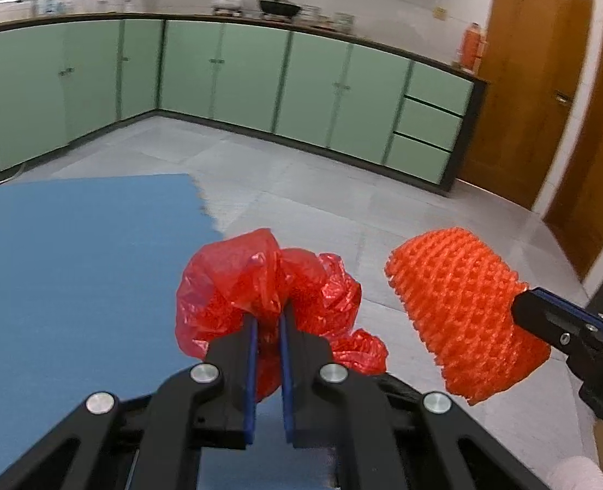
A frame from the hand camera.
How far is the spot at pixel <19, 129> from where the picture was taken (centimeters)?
Roughly 112.4 centimeters.
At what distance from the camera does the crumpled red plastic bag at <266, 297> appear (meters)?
Estimated at 0.103 meters.
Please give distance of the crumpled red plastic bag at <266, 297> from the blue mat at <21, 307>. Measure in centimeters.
23.6 centimeters
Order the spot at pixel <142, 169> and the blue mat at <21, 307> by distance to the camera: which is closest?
That's the blue mat at <21, 307>.
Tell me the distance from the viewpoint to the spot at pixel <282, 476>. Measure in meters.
Estimated at 0.159 meters.
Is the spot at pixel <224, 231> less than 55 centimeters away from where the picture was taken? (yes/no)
no
